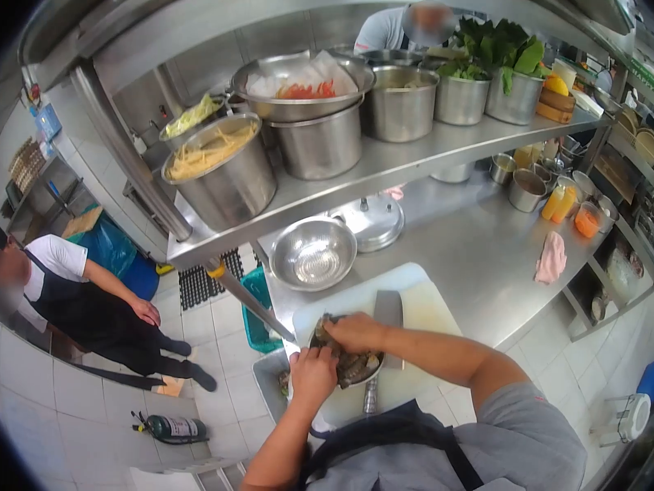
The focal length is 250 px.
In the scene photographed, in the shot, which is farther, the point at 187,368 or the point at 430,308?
the point at 187,368

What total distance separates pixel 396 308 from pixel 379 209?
344 mm

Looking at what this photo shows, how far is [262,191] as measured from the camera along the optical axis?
0.267 meters

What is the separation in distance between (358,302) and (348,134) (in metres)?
0.479

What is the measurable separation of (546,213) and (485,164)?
36.0cm

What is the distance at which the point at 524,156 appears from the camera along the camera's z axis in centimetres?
78.8

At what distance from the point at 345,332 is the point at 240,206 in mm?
341

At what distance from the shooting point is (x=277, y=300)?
0.735 m

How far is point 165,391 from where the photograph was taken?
4.680 feet

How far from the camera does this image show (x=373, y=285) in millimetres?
690

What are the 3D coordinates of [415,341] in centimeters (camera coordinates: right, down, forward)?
(15.2, 16.9, 39.8)

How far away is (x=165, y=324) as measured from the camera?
1.715 m

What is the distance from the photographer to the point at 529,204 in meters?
0.718

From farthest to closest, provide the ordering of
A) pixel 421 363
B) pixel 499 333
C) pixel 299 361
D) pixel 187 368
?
pixel 187 368 → pixel 499 333 → pixel 299 361 → pixel 421 363

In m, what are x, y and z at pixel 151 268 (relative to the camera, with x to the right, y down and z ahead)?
(-1.558, 0.209, 1.815)

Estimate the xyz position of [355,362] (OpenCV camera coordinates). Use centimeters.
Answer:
(5.9, 25.2, 49.9)

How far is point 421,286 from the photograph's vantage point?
0.654 meters

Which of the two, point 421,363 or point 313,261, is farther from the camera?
point 313,261

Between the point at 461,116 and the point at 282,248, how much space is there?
58.2 centimetres

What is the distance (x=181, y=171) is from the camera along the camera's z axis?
0.227 meters

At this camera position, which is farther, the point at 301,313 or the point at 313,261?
the point at 313,261

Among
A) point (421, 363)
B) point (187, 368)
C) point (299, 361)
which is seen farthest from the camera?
point (187, 368)

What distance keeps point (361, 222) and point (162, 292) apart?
198.4cm
